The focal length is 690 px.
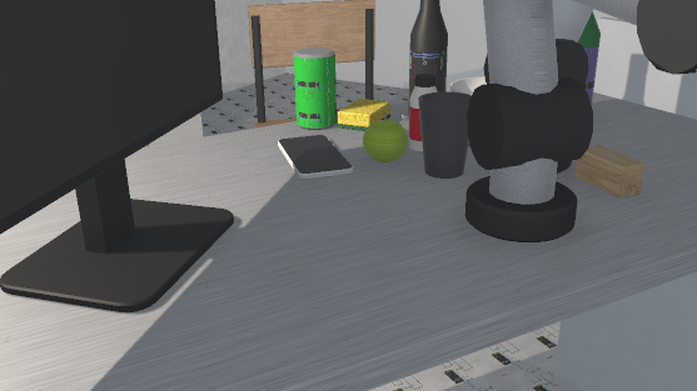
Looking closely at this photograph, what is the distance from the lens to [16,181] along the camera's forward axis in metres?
0.548

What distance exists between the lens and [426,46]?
1.092 meters

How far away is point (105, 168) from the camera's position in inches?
26.24

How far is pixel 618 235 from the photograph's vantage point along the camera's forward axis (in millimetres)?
750

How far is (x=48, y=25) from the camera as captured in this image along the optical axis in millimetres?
566

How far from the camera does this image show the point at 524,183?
732 millimetres

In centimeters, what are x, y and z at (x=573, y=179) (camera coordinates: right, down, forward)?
(28.7, -2.1, 89.9)

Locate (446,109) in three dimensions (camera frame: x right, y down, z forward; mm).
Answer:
(120, -107, 860)

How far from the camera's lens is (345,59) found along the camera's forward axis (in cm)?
234.0

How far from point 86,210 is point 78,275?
6.8 cm

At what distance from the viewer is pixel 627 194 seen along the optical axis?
2.768ft

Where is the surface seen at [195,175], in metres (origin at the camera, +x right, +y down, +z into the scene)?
(-0.209, -0.027, 0.930)

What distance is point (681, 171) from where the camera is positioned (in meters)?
0.919

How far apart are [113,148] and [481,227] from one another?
1.290 ft
